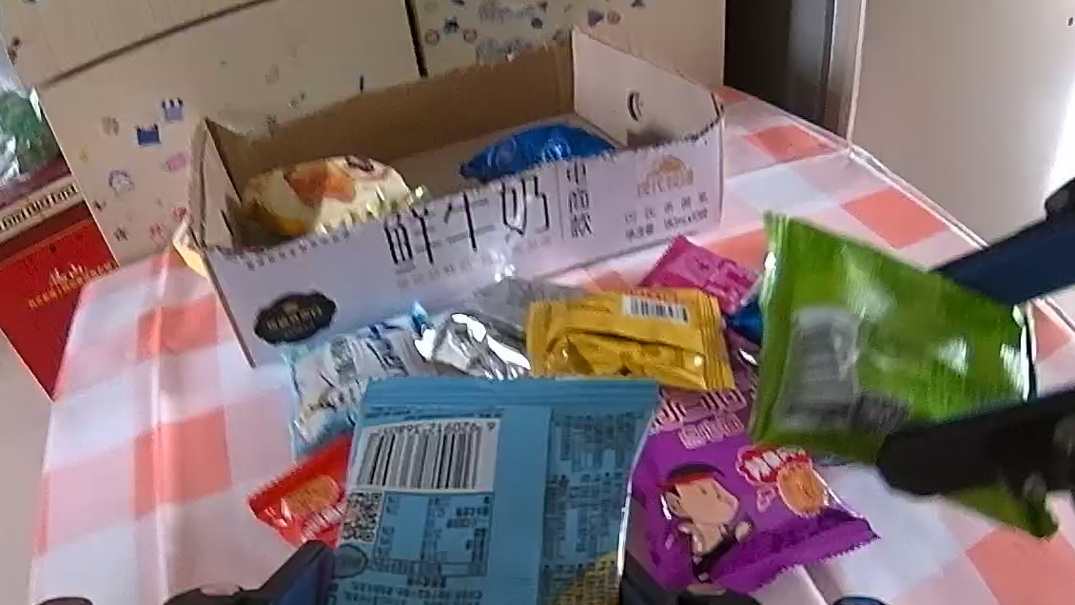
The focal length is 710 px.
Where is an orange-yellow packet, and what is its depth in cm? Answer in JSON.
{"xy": [651, 332], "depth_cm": 27.3}
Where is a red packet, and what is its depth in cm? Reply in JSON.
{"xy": [302, 504], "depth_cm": 27.2}
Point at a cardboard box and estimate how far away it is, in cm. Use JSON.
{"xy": [571, 212], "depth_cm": 35.1}
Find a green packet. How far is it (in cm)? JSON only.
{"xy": [878, 345], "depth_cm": 13.2}
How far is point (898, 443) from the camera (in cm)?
12.0
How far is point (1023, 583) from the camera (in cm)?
21.6
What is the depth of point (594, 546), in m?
0.130
